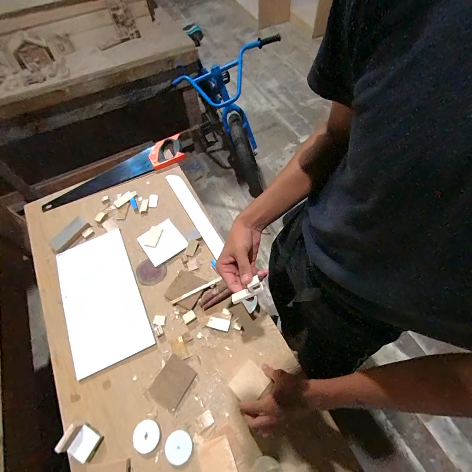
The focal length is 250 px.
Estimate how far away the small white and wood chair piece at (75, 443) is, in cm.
51.7
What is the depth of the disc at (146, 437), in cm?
54.1
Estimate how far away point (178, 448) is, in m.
0.528
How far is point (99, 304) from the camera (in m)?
0.670
